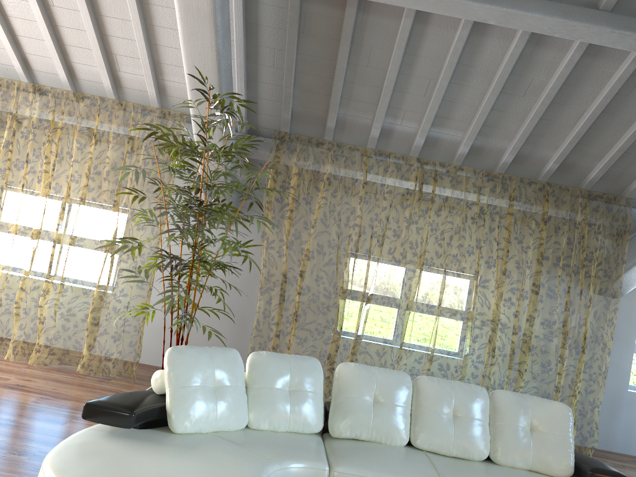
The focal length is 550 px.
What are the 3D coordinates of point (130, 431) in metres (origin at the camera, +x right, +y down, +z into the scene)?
(-0.90, 0.92, 2.64)

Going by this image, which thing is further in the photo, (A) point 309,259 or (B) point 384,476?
(A) point 309,259

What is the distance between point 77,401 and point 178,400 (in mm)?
1894

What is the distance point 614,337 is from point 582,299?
14.3 ft

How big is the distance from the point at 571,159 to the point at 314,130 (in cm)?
244

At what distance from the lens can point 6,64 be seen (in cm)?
527

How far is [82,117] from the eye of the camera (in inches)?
494

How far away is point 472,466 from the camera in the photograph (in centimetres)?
309

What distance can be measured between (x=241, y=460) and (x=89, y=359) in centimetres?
1011

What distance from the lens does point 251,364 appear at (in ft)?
10.4

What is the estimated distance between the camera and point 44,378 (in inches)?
183

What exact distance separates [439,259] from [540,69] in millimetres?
6475

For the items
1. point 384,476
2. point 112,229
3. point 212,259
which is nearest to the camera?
point 384,476

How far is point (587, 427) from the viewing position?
998 centimetres

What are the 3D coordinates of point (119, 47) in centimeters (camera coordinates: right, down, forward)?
(-175, -168, 485)

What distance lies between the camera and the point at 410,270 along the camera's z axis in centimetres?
1092

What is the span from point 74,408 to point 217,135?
2.43 m

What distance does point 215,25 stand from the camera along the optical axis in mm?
3765

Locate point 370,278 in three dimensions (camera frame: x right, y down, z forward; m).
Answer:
(1.04, 0.79, 10.91)

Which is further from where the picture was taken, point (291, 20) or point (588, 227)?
point (588, 227)

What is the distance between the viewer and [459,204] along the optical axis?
10422 millimetres

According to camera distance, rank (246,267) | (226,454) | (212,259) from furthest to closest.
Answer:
(246,267), (212,259), (226,454)
